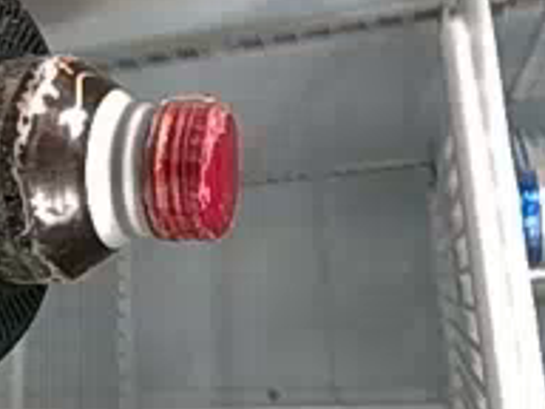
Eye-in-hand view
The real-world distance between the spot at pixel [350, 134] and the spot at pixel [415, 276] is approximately 16.9 centimeters.
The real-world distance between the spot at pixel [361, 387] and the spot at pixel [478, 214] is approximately 37.8 centimeters.
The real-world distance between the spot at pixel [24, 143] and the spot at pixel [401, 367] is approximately 44.5 centimeters.
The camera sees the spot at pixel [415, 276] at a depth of 52.4 centimeters.
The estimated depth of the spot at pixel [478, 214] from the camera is 17.7 centimeters.
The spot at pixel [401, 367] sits 51.9 centimeters from the camera.
